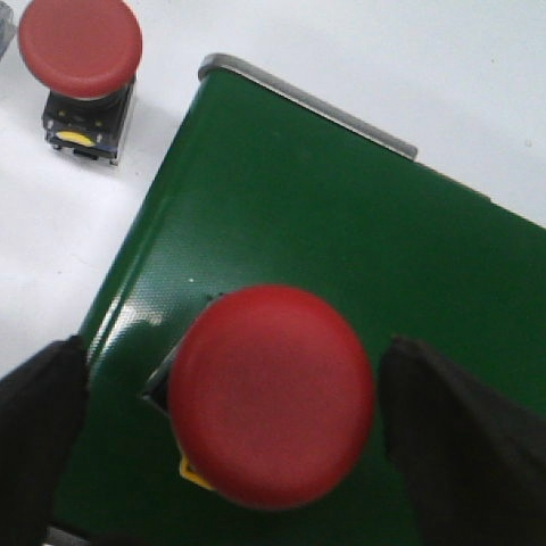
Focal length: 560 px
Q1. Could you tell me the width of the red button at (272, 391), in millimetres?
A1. 40 millimetres.

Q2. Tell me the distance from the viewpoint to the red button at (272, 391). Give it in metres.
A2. 0.103 metres.

